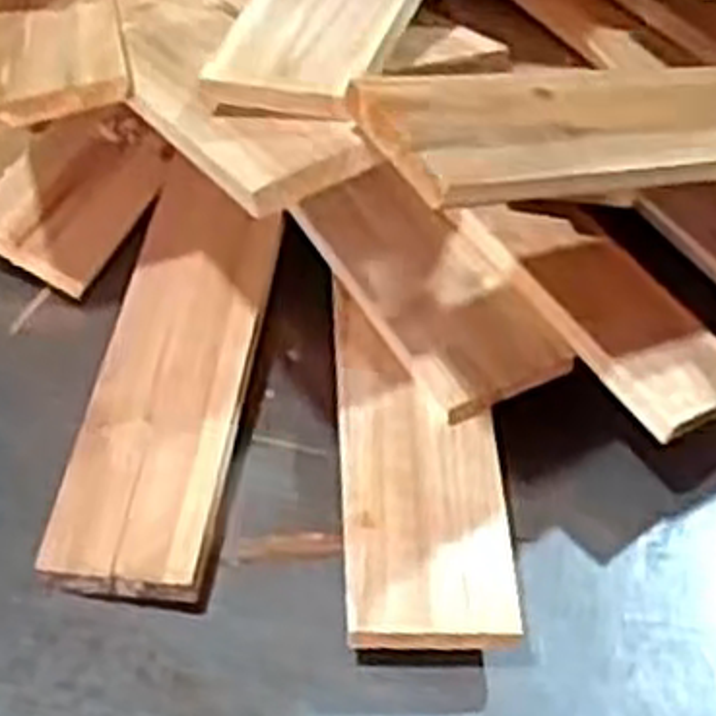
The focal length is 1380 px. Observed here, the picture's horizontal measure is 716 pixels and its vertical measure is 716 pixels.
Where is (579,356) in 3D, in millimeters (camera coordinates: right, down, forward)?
(117, -1, 731)

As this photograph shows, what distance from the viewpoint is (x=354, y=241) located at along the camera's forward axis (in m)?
0.77

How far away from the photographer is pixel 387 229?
76.1 cm

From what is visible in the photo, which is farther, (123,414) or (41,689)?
(123,414)

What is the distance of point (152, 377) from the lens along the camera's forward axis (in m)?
0.74

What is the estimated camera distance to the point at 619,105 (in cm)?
66.6

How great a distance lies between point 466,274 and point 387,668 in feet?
0.72

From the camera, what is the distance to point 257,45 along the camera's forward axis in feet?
2.11

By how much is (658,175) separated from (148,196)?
1.122ft

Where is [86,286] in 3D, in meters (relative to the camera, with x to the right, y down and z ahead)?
(-0.159, -0.042, 0.814)

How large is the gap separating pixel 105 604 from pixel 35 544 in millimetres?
50

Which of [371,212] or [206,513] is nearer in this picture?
[206,513]

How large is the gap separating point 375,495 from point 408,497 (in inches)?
0.64

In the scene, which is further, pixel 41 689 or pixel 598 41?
pixel 598 41

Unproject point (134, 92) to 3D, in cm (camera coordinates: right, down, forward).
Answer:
(-11.2, -13.4, 69.1)

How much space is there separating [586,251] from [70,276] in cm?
29.9

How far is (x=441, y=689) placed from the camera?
654 millimetres

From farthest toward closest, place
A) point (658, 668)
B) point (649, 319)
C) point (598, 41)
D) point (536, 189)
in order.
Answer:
point (598, 41)
point (649, 319)
point (658, 668)
point (536, 189)

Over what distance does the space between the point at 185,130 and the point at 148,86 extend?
60mm

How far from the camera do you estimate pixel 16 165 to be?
834 millimetres

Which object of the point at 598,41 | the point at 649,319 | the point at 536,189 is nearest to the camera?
the point at 536,189

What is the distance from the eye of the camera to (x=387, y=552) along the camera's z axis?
2.183 feet

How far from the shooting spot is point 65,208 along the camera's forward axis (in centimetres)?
82.6
